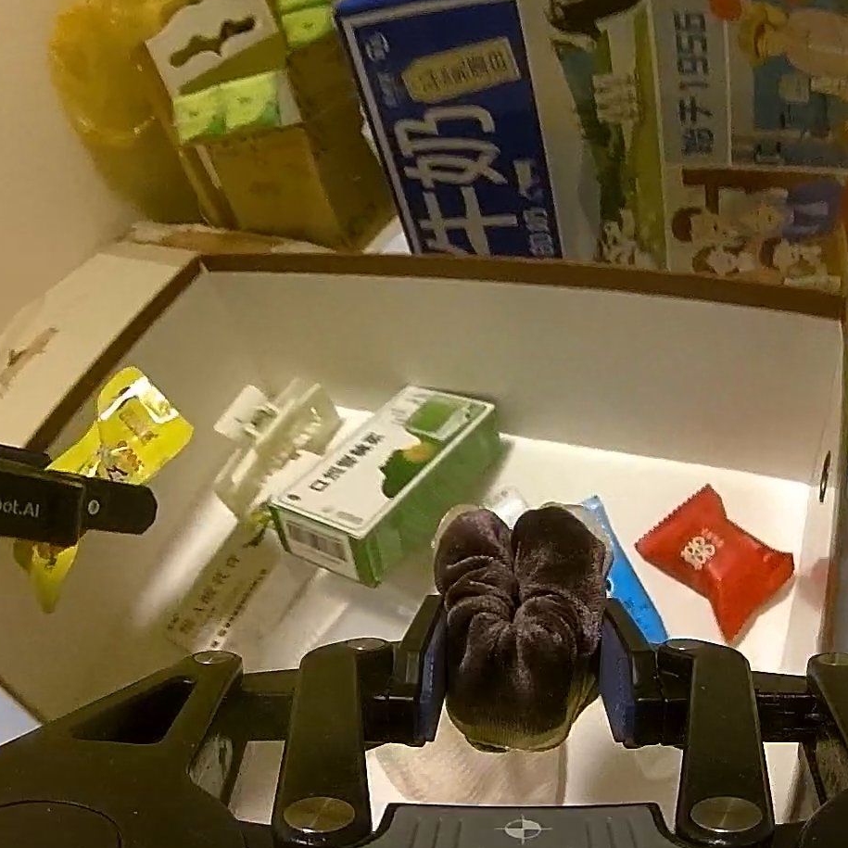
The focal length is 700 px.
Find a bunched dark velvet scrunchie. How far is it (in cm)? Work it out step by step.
Location: (522, 596)
Opposite edges: (520, 516), (525, 750)
Size in the image = √((525 - 520)² + (750 - 516)²) = 234 px
Real size ≈ 4.6 cm
Depth = focal length · real size / size in the image = 700 · 4.6 / 234 = 13.8 cm
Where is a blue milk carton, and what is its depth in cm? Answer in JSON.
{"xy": [636, 114], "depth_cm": 30.5}
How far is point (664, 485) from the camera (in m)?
0.339
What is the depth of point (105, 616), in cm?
32.3
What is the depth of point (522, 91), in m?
0.306
